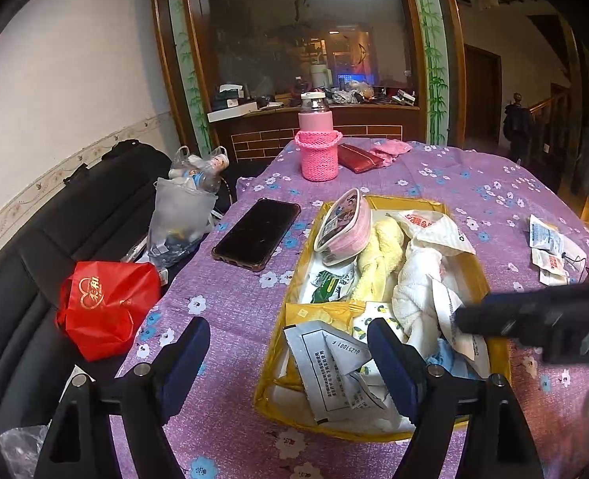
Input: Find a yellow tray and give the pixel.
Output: [472, 266]
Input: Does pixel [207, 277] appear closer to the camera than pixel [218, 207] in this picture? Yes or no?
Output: yes
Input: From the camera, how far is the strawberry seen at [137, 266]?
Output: not in view
